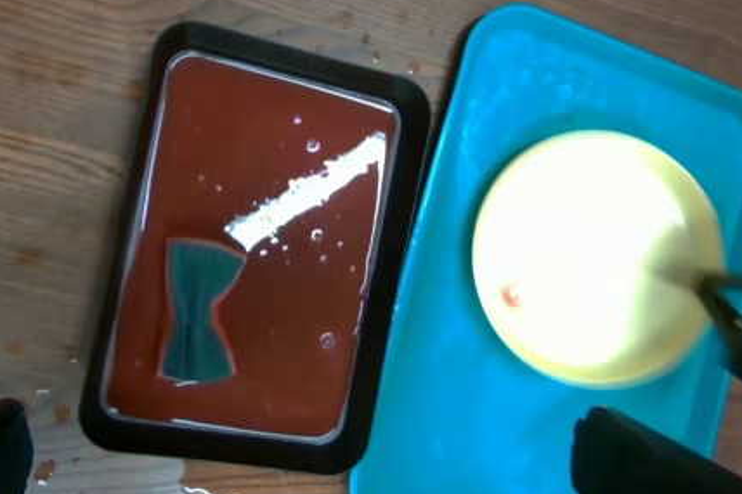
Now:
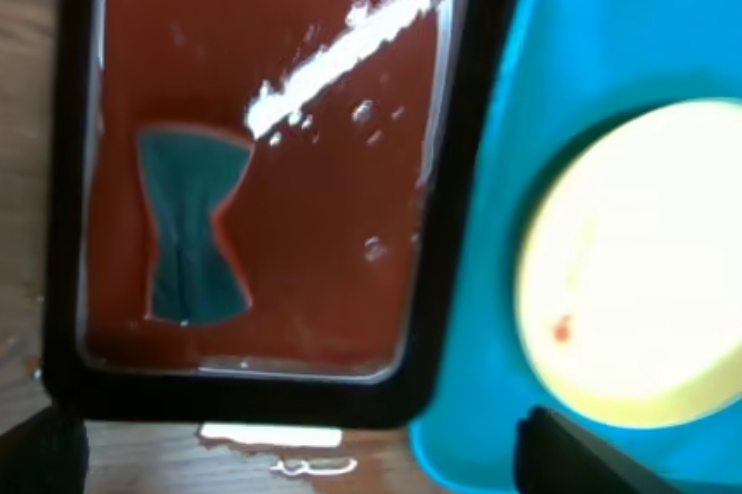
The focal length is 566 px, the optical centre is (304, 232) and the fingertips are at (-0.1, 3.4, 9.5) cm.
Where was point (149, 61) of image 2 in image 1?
[180, 194]
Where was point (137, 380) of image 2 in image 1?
[143, 426]
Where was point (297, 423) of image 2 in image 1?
[261, 469]
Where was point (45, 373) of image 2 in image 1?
[77, 414]
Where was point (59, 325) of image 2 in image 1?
[94, 378]
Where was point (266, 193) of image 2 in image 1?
[251, 292]
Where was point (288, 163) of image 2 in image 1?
[268, 271]
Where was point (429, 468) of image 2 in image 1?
out of view
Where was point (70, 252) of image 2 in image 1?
[108, 324]
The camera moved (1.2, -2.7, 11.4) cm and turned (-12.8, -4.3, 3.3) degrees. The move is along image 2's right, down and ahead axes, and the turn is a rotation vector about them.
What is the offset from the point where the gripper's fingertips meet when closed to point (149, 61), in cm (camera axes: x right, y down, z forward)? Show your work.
In image 1: (180, 194)
Lens distortion: small
Without the rotation = (180, 194) rotated by (12.8, 4.3, -3.3) degrees = (214, 71)
Shift in x = 214 - 149 = 65 px
Pixels from centre = 214 - 304 = -90 px
Depth = (focal length · move right - pixels from centre · move ahead) / shift = (566 · 1.2 - (-90) · 11.4) / 65 = (679.2 - (-1026)) / 65 = 1705.2 / 65 = 26.2 cm
Right of the camera = (x - centre x) · depth / focal length = (149 - 304) · 26.2 / 566 = -7.2 cm
Down from the camera = (y - centre y) · depth / focal length = (61 - 232) · 26.2 / 566 = -7.9 cm
From the fingertips = (right, down, depth) - fingertips = (-7.2, -7.9, 26.2) - (-0.1, 3.4, 9.5) = (-7.1, -11.3, 16.7) cm
Between the fingers? no
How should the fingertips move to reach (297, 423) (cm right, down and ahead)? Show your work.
In image 1: (261, 469)
Lens distortion: small
Without the rotation = (261, 469) rotated by (12.8, 4.3, -3.3) degrees = (314, 331)
Shift in y = 331 - 423 = -92 px
Pixels from centre = 331 - 232 = 99 px
Depth = (focal length · move down - pixels from centre · move ahead) / shift = (566 · (-2.7) - 99 · 11.4) / (-92) = (-1528.2 - 1128.6) / (-92) = -2656.8 / (-92) = 28.9 cm
Right of the camera = (x - centre x) · depth / focal length = (297 - 304) · 28.9 / 566 = -0.4 cm
Down from the camera = (y - centre y) · depth / focal length = (423 - 232) · 28.9 / 566 = 9.8 cm
From the fingertips = (right, down, depth) - fingertips = (-0.4, 9.8, 28.9) - (-0.1, 3.4, 9.5) = (-0.3, 6.4, 19.4) cm
Between the fingers? no
